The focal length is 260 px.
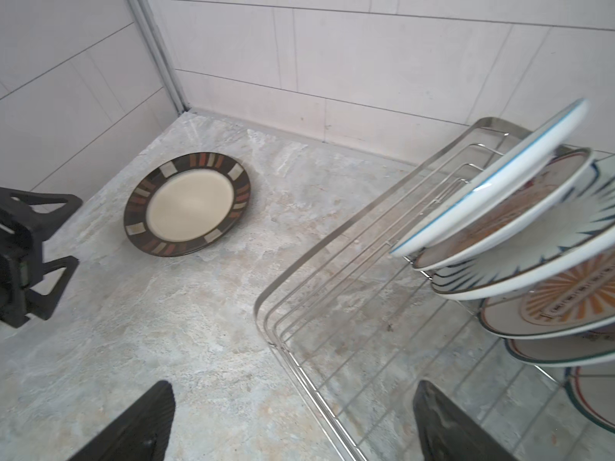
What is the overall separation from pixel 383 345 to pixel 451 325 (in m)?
0.089

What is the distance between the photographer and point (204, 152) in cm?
50.5

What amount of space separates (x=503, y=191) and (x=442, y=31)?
0.875 feet

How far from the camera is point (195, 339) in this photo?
32.9cm

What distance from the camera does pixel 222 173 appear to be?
1.580 ft

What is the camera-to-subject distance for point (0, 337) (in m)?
0.337

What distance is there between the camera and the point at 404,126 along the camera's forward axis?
19.05 inches

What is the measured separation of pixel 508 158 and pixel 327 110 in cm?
37.2

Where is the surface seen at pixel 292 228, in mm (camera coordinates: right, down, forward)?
(-28, -1, 426)

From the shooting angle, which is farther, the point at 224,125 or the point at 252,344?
the point at 224,125

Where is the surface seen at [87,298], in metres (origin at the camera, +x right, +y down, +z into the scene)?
(-0.343, 0.098, 0.368)

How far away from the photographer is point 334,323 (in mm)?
338

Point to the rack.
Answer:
[331,243]

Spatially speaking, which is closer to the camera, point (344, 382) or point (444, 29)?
point (344, 382)

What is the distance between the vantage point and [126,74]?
0.551 meters

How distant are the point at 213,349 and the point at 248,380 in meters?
0.061

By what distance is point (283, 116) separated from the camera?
579mm

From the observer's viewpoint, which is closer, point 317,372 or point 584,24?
point 317,372
